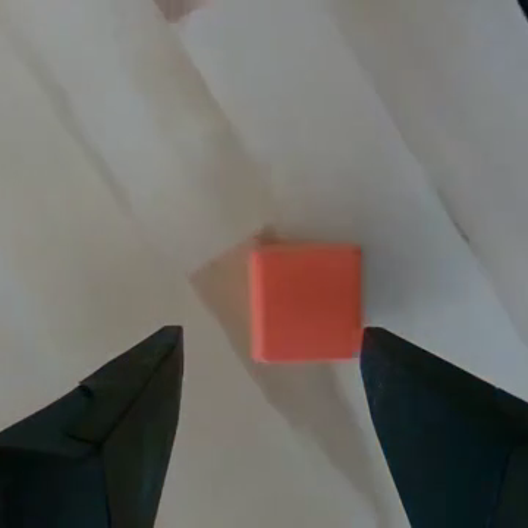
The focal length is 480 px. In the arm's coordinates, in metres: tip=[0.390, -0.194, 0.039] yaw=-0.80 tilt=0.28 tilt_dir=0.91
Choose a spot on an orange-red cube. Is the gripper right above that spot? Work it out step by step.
Orange-red cube: at (304, 273)
Where the gripper would land: (277, 329)
Offset right in the image ≈ 0.008 m
Offset up in the image ≈ 0.016 m
Image right, in the arm's axes = (cos(yaw), sin(yaw)) = (cos(-0.80), sin(-0.80)) = (0.697, -0.717)
Image up, in the arm's axes = (-sin(yaw), cos(yaw)) = (0.717, 0.697)
Move = offset right × image right + offset up × image up = 0.008 × (0.697, -0.717) + 0.016 × (0.717, 0.697) = (0.017, 0.005) m
New position = tip + move = (0.390, -0.194) + (0.017, 0.005) = (0.407, -0.189) m
Length of the move = √(0.017² + 0.005²) = 0.018 m
Lined up (within 0.02 m)? 0.018 < 0.02, so yes
